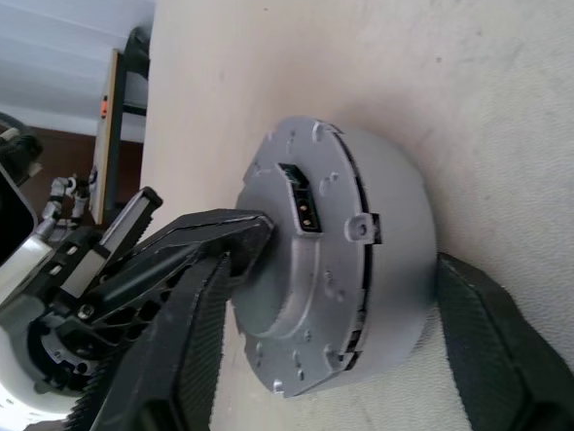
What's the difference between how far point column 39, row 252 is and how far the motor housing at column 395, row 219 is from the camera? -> Roughly 5.8 centimetres.
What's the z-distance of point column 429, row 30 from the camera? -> 11.5 centimetres.
